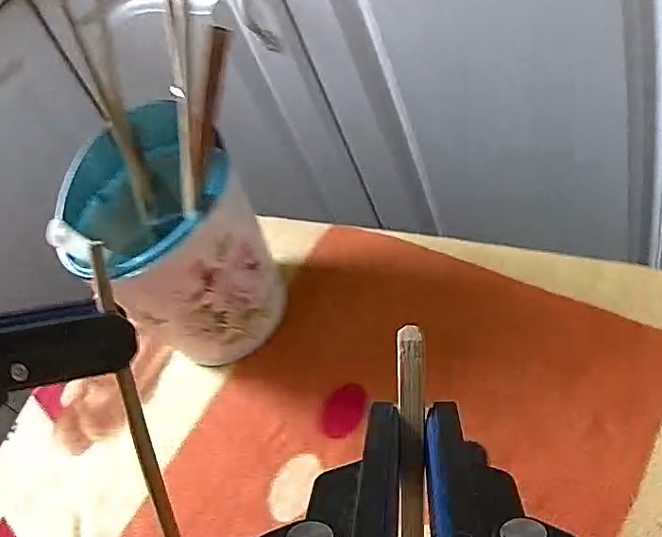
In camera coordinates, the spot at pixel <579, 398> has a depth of 278 millimeters.
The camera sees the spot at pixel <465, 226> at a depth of 736 millimeters.
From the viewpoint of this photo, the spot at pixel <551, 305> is 320 millimeters away.
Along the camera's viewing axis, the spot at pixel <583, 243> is 661 millimeters out.
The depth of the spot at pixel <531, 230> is 687 millimeters.
